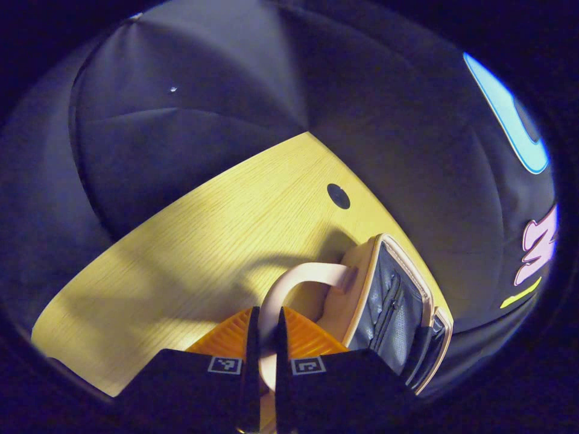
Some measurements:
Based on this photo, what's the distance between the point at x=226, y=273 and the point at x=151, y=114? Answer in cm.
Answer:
32.6 centimeters
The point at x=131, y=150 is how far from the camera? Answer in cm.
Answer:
25.3 centimeters
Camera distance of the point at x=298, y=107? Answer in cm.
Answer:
32.1 centimeters
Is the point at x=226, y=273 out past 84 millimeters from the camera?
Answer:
yes
